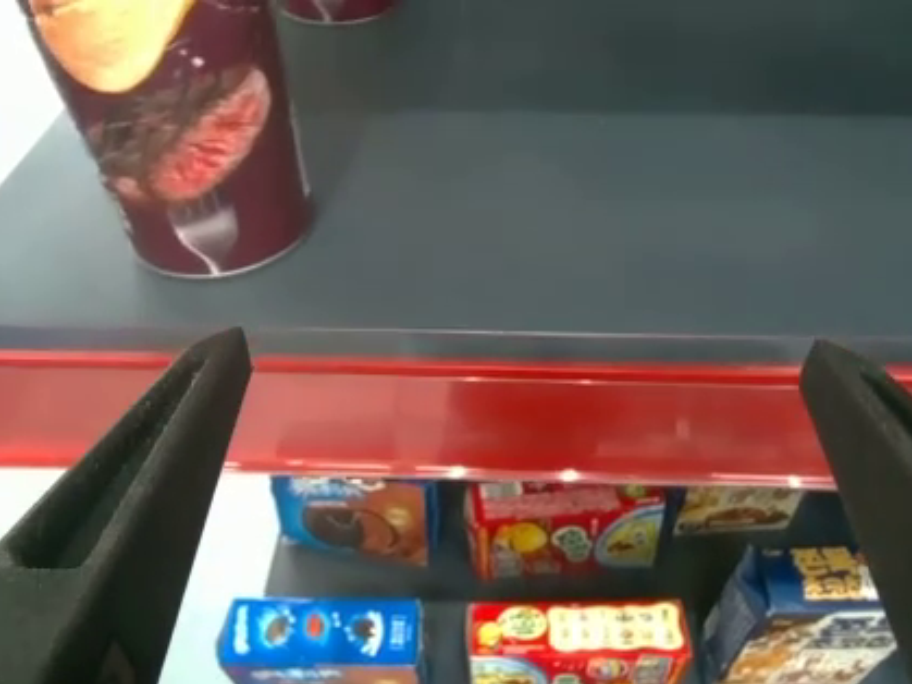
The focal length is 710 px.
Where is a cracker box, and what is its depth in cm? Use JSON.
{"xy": [601, 650], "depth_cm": 47.2}
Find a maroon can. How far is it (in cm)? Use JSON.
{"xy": [166, 66], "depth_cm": 18.2}
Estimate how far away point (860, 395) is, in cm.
10.8
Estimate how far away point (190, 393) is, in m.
0.106
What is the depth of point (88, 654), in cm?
7.5
